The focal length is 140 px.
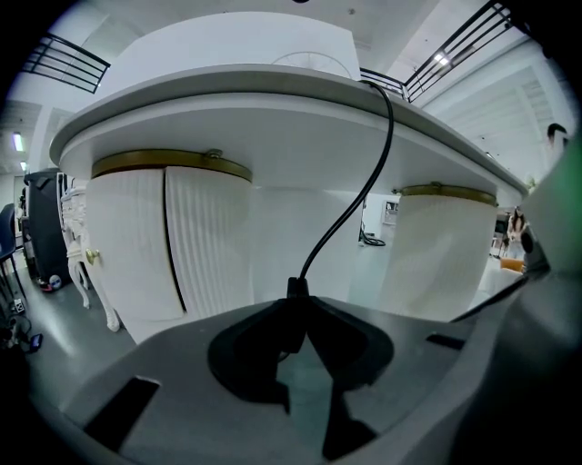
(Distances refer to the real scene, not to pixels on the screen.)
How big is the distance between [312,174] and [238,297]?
34.4 cm

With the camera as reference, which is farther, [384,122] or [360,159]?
[360,159]

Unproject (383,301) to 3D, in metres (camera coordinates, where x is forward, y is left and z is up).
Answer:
(0.355, -0.279, -0.217)

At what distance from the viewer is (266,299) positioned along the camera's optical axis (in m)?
0.696

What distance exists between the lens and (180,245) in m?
0.163

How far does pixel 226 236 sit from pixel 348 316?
230 millimetres

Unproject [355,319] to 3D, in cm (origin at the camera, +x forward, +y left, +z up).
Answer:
(6.0, -3.2, -4.6)

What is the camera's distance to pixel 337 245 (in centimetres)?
64.3

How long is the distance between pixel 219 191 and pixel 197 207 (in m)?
0.047

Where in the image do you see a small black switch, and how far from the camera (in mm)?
(293, 292), 97 mm

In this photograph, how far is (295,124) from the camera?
10.8 cm

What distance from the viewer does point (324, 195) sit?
0.604 metres

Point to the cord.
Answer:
(369, 184)

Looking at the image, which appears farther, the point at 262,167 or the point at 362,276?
the point at 362,276

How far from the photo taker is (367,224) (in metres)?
3.355

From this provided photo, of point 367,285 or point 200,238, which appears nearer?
point 200,238

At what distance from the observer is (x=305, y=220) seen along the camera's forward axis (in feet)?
2.043

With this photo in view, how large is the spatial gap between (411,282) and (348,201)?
436mm

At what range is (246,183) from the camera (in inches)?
11.30
